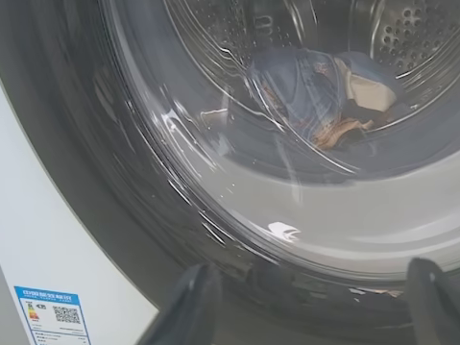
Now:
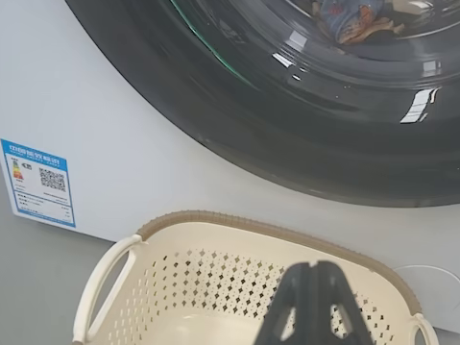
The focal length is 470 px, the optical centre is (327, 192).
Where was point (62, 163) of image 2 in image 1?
[74, 299]
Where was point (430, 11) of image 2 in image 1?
[395, 101]
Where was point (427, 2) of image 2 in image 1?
[390, 95]
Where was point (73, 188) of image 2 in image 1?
[86, 319]
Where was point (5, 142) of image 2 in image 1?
[18, 288]
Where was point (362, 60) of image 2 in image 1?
[336, 159]
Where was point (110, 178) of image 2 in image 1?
[121, 304]
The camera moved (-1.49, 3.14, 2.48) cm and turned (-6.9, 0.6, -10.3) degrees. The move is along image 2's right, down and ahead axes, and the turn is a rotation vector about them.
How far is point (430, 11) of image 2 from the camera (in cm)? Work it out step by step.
Match in image 1: (395, 101)
Lens distortion: small
With the camera's turn undone = (395, 101) rotated by (6.9, -0.6, 10.3) degrees = (413, 55)
Parallax in y = 55 - 11 = 44 px
Pixels from centre = 55 - 192 = -137 px
Depth = (focal length · move down - pixels from centre · move ahead) / parallax = (470 · 3.14 - (-137) · 2.48) / 44 = (1475.8 - (-339.76)) / 44 = 1815.56 / 44 = 41.3 cm
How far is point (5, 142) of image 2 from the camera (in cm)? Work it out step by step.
Match in image 1: (18, 288)
Lens distortion: too large to triangulate
Depth ≈ 43.9 cm
